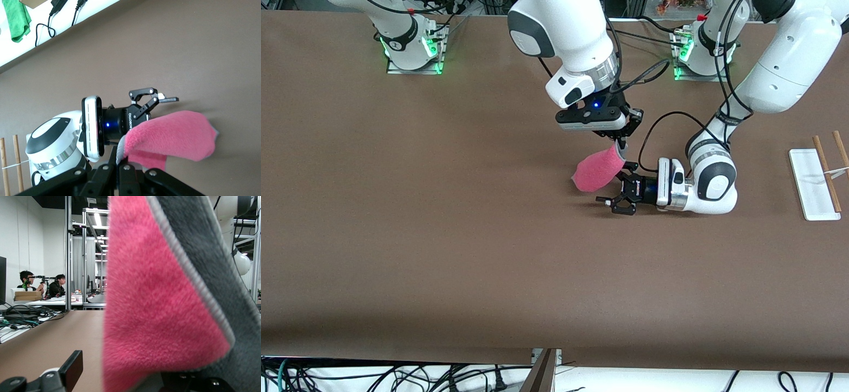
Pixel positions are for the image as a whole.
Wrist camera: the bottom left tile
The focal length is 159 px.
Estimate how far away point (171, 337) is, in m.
0.097
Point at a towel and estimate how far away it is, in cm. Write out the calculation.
Position in the image: (154, 318)
Opposite edges: (106, 294), (248, 294)
Apparent size = 248 − 106 = 142 px
Real size ≈ 9.2 cm
Depth = focal length × real size / apparent size = 159 × 9.2 / 142 = 10.3 cm
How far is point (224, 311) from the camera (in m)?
0.099
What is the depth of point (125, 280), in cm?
10.1
